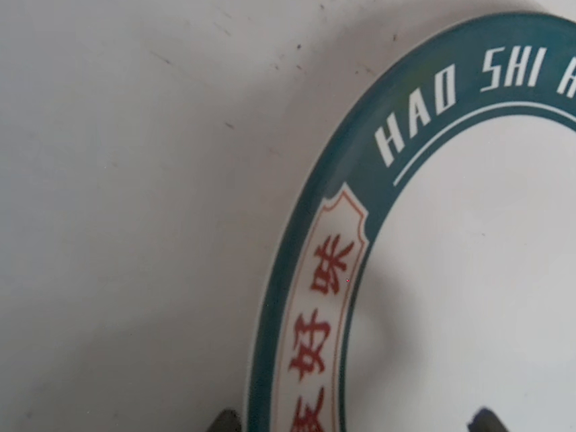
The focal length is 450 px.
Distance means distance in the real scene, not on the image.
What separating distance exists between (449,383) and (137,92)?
0.339 ft

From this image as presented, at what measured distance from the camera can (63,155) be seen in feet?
0.293

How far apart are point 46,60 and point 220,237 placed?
4.5cm

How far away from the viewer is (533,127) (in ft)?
0.419

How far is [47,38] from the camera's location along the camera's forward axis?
88mm

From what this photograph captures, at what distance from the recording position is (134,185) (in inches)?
3.69

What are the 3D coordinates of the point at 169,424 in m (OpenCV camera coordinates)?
(-0.022, 0.038, 0.098)

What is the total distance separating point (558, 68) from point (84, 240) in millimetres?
129

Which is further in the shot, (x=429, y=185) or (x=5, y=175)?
(x=429, y=185)

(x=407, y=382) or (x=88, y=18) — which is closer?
(x=88, y=18)

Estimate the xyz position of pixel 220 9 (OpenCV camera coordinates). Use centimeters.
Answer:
(-1.4, -4.2, 9.9)

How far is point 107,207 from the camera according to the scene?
0.302ft

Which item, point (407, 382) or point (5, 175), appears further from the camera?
point (407, 382)

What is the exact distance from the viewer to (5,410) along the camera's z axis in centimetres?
8.8

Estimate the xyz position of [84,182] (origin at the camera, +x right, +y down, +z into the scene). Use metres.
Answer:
(-0.037, -0.006, 0.091)

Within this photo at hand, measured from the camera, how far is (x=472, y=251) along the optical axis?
125mm

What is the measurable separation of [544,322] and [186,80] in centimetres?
12.4

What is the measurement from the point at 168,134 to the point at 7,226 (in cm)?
3.1

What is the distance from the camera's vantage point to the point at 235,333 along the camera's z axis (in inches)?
4.04

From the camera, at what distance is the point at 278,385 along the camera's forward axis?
9.1 centimetres

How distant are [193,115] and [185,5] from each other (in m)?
0.022
